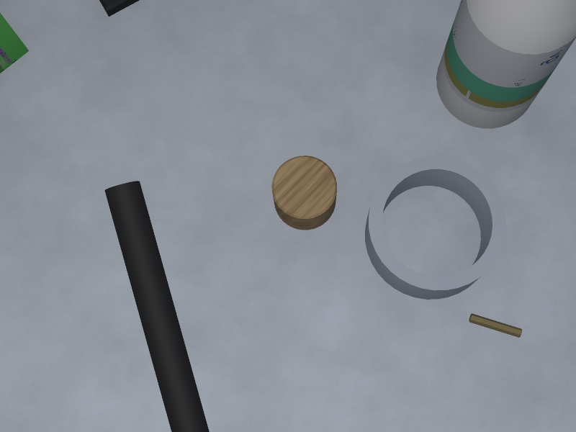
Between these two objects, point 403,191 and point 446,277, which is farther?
point 403,191

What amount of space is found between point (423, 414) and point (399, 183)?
0.543 ft

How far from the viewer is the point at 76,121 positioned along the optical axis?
74.3 centimetres

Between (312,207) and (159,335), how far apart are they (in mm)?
159

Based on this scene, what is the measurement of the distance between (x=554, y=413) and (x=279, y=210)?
0.796ft

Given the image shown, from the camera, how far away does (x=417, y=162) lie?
68.0 centimetres

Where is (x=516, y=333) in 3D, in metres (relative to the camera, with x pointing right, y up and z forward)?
(0.164, -0.084, 0.695)

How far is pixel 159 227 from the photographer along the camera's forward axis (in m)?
0.72

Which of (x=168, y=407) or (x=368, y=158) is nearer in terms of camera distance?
(x=168, y=407)

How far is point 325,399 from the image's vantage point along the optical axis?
694mm

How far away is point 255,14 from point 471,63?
0.650 ft

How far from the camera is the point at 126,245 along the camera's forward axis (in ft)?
1.91

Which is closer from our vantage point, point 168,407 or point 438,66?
point 168,407

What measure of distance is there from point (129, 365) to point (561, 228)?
0.33 m

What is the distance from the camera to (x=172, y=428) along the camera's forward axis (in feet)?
1.91

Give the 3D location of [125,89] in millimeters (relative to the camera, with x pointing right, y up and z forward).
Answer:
(-125, 97, 748)

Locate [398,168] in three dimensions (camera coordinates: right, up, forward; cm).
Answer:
(7.7, 3.3, 67.9)

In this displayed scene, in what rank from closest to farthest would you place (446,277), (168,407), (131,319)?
(168,407)
(446,277)
(131,319)

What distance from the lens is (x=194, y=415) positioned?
1.900 ft

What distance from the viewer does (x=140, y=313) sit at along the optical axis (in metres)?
0.58

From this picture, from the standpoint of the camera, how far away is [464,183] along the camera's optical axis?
689 mm

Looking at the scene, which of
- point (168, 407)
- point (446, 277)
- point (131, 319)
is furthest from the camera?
point (131, 319)

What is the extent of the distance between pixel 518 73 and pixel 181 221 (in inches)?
10.53
